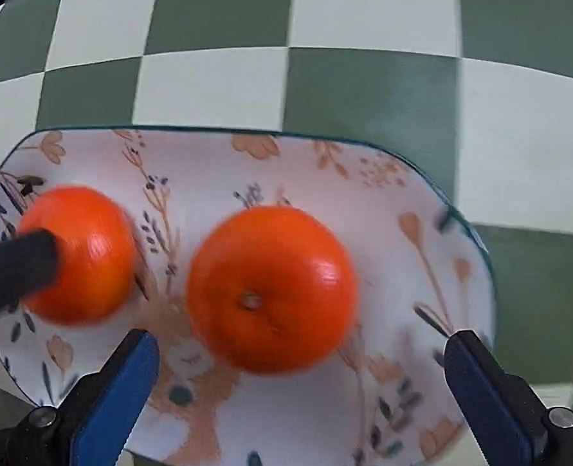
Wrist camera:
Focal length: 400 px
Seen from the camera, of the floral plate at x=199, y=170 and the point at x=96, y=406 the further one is the floral plate at x=199, y=170.
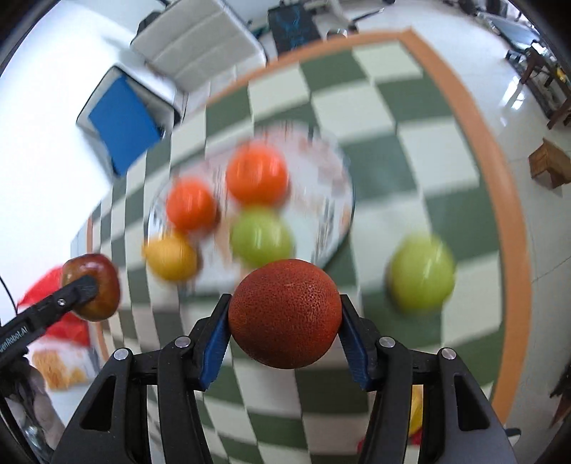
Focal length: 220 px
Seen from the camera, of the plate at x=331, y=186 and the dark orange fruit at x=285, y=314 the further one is the plate.
